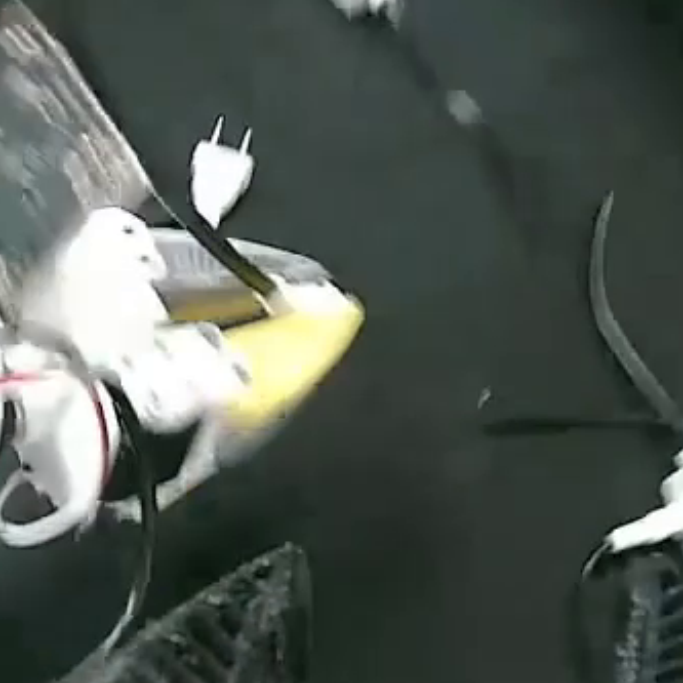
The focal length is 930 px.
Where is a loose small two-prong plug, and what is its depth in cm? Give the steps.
Pixel: (222, 165)
Edges: (193, 149), (247, 190)
Size in pixels = √((247 - 193)² + (190 - 149)²) = 68 px
Real size ≈ 2.9 cm
Distance from the camera = focal length × real size / size in pixels = 930 × 2.9 / 68 = 39.7 cm
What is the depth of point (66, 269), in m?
0.244
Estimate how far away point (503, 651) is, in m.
0.369
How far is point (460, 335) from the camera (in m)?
0.408
